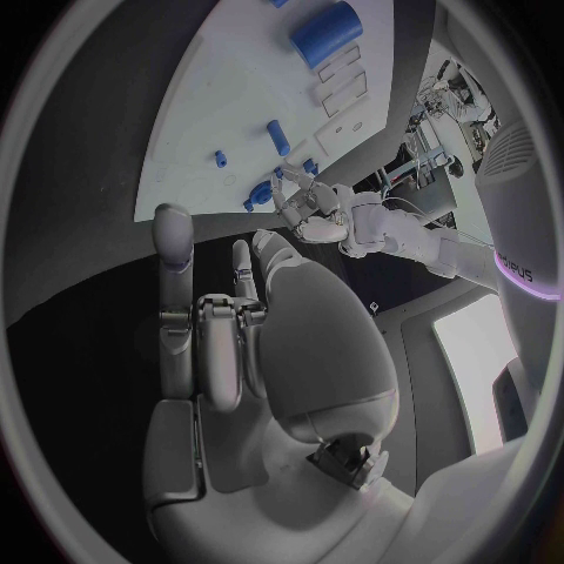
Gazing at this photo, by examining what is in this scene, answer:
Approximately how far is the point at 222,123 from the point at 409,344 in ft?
7.660

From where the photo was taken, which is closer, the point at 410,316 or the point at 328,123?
the point at 328,123

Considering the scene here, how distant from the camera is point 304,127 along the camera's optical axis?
0.670 ft

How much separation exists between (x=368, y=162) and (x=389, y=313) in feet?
7.863

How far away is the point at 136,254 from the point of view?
0.255 m

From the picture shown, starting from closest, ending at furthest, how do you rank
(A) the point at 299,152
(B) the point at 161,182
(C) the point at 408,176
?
(B) the point at 161,182 → (A) the point at 299,152 → (C) the point at 408,176

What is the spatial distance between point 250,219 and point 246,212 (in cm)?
7.1

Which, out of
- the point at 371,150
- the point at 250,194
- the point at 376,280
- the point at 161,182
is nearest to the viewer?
the point at 161,182

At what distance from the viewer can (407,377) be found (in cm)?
123.8

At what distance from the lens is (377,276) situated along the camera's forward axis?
2463 millimetres

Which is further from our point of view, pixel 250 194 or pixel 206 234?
pixel 206 234

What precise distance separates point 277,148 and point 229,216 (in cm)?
25.4

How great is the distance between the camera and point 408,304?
2063 millimetres

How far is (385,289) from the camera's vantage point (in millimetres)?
2364

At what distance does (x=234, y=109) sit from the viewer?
12.1 cm

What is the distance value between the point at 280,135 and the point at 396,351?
219.7cm

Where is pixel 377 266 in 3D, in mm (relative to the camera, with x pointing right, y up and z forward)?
(1763, 219, 2462)

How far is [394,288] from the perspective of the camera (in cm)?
228.1

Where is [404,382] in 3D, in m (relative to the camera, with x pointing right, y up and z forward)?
(1.336, -0.851, 1.216)

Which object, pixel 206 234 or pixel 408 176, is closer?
pixel 206 234

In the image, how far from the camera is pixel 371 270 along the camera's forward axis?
8.256 ft

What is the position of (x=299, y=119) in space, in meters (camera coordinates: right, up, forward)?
(0.031, 0.188, 0.181)

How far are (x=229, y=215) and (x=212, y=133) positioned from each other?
24.9 centimetres
